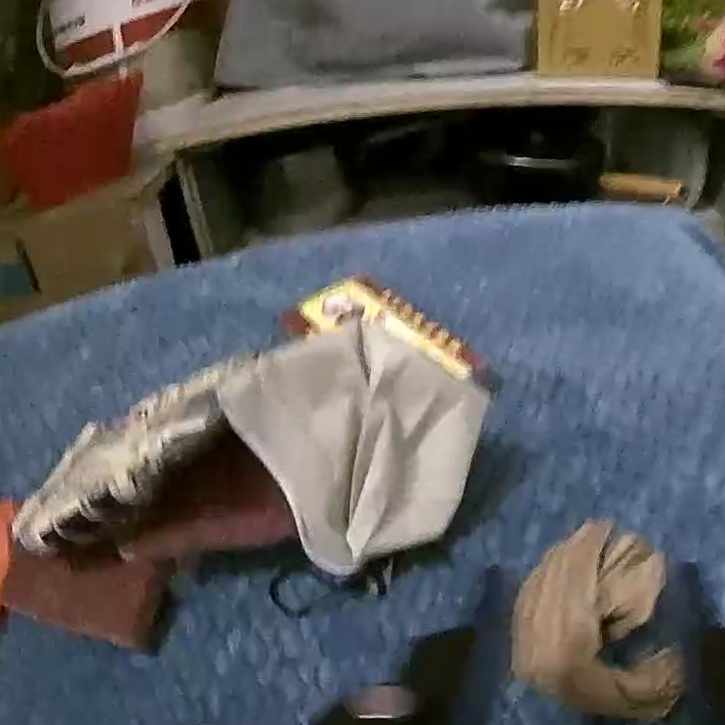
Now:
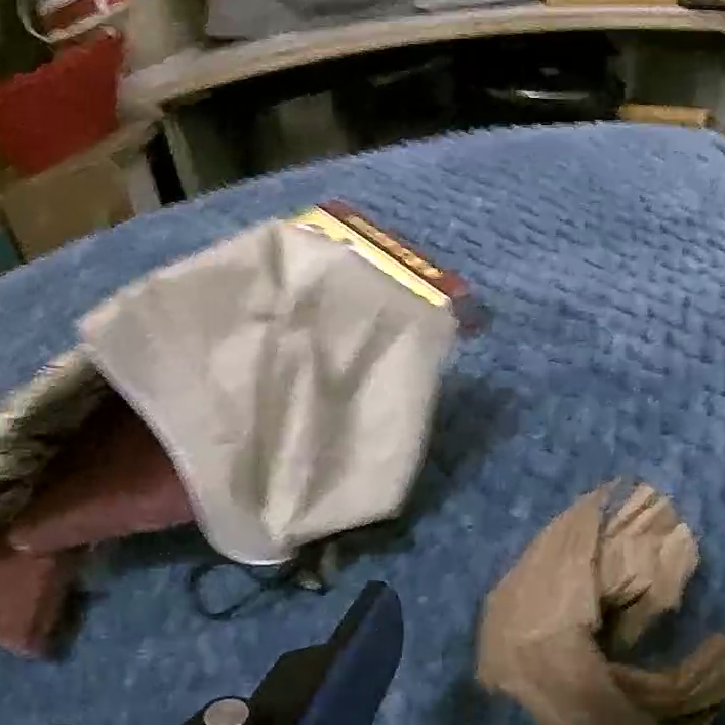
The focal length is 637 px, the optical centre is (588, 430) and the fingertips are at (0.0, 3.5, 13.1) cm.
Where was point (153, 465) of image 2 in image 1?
[250, 495]
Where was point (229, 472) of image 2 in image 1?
[324, 503]
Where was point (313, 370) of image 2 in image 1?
[389, 430]
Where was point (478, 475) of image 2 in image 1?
[498, 508]
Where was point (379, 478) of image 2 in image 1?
[433, 511]
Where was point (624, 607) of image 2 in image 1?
[615, 621]
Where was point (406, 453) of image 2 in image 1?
[452, 493]
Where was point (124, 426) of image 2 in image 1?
[227, 464]
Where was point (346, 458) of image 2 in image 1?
[409, 496]
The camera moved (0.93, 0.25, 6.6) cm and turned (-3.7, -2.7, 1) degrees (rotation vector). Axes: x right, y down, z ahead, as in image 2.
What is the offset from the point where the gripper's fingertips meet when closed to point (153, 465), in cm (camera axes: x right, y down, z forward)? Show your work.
Same point in image 1: (250, 495)
Lens distortion: too large to triangulate
Depth ~ 13.8 cm
Right of the camera ~ -11.4 cm
Down from the camera ~ 0.9 cm
Offset = (right, down, depth) - fingertips = (-11.4, 0.9, 13.8) - (0.0, 3.5, 13.1) = (-11.4, -2.6, 0.7) cm
Between the fingers? no
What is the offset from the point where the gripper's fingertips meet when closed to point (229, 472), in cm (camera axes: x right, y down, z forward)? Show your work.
Same point in image 1: (324, 503)
Lens distortion: too large to triangulate
Depth ~ 13.6 cm
Right of the camera ~ -8.7 cm
Down from the camera ~ 1.0 cm
Offset = (right, down, depth) - fingertips = (-8.7, 1.0, 13.6) - (0.0, 3.5, 13.1) = (-8.7, -2.5, 0.5) cm
Between the fingers? no
